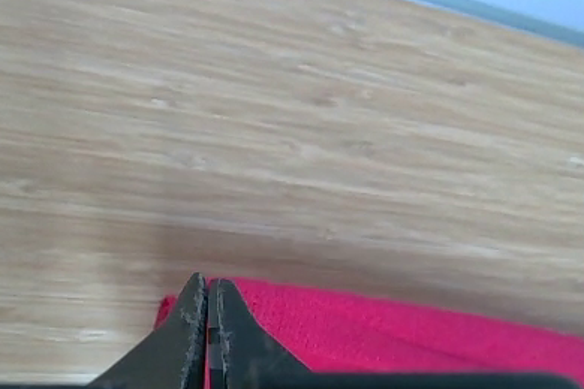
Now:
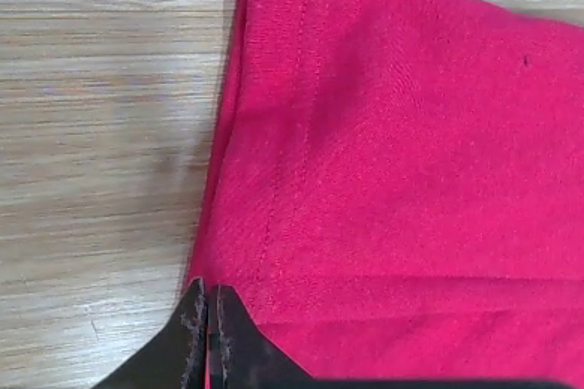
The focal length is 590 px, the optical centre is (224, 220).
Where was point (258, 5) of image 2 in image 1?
hidden
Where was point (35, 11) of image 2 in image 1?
out of view
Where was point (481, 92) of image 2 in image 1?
out of view
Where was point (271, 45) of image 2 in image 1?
hidden
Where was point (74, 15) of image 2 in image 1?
[19, 343]
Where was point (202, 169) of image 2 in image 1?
out of view
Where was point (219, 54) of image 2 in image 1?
hidden
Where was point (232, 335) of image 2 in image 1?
on the gripper
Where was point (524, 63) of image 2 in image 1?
out of view
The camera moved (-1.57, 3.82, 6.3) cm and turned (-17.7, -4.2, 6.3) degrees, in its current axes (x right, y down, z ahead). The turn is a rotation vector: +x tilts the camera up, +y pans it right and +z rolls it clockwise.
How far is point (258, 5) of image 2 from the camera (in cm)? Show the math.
In image 1: hidden, so can't triangulate
Estimated depth ≈ 16.4 cm
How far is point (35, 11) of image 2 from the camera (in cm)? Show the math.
In image 1: out of view, so can't triangulate
Estimated depth ≈ 15.1 cm
